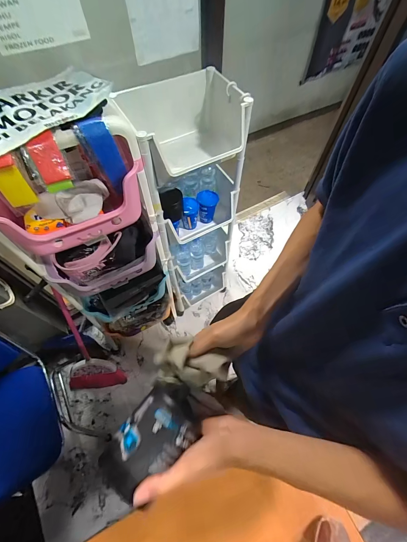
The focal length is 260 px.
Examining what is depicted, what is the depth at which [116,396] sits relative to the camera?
150.3cm

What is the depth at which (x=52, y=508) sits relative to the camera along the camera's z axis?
4.248 feet

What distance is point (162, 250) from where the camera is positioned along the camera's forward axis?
3.395ft

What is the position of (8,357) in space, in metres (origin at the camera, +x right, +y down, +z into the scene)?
(-0.882, 0.389, 1.175)

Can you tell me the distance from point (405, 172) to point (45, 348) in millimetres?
1893

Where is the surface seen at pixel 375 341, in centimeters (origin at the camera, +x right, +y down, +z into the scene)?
(18.0, 7.4, 26.7)

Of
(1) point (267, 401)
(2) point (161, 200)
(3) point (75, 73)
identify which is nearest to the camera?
(1) point (267, 401)

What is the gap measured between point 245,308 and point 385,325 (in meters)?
0.20

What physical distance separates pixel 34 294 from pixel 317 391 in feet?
4.69

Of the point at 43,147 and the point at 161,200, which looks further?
the point at 161,200

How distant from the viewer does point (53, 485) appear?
4.347 ft

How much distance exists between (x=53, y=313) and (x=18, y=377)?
0.43 m

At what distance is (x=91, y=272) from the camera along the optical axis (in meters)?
0.95

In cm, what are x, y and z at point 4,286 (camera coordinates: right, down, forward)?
(-83.2, 6.1, 108.1)

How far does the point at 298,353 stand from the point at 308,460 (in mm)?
136

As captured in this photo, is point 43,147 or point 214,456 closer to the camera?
point 214,456

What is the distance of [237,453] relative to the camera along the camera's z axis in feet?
1.12

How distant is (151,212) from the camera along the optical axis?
826mm

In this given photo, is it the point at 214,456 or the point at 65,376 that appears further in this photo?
the point at 65,376

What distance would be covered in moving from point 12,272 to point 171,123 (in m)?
0.96

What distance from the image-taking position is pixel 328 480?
323mm

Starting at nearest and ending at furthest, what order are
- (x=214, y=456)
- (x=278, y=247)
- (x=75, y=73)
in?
(x=214, y=456) → (x=75, y=73) → (x=278, y=247)

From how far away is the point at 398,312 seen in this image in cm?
23.2
